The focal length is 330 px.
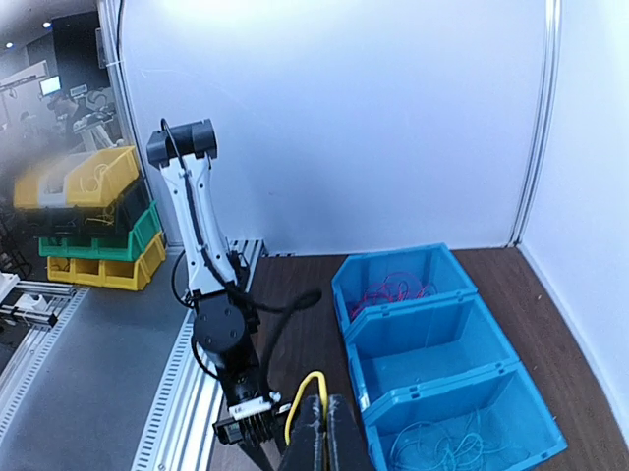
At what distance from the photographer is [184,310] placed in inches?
26.96

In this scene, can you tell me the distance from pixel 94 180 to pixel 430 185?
80.3 centimetres

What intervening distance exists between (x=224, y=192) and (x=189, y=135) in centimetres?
42.8

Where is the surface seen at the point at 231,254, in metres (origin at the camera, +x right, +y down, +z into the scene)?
(-0.174, 0.042, 0.645)

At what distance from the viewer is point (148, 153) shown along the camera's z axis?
370 mm

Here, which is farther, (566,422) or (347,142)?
(347,142)

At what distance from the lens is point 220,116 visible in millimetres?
707

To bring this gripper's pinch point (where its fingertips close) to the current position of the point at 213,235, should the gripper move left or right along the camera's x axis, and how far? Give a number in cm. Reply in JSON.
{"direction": "left", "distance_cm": 13.3}

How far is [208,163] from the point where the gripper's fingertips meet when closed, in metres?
0.369

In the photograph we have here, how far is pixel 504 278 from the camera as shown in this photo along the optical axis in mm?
712

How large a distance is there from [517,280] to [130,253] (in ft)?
3.006

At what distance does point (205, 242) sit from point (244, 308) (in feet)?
0.325

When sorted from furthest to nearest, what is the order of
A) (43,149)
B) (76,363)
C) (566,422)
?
1. (43,149)
2. (76,363)
3. (566,422)

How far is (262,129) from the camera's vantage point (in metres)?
0.726

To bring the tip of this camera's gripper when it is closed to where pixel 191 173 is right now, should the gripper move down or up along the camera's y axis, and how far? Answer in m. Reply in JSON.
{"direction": "up", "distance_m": 0.129}

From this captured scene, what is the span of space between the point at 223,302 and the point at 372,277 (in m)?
0.385

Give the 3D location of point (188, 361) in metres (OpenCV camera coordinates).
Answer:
(-0.250, 0.245, 0.571)

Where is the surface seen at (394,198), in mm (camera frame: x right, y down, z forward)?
(188, -87, 819)

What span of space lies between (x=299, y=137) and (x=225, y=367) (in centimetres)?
54.6

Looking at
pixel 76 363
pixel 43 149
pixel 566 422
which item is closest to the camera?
pixel 566 422

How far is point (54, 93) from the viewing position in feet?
1.991

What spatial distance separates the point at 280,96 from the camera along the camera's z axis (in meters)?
0.684

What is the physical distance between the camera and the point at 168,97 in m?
0.677

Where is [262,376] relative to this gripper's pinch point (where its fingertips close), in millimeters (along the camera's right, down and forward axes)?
(-67, 112, 268)

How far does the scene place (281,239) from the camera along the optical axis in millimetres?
895

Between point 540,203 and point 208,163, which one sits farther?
point 540,203

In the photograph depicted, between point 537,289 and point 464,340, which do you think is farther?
point 537,289
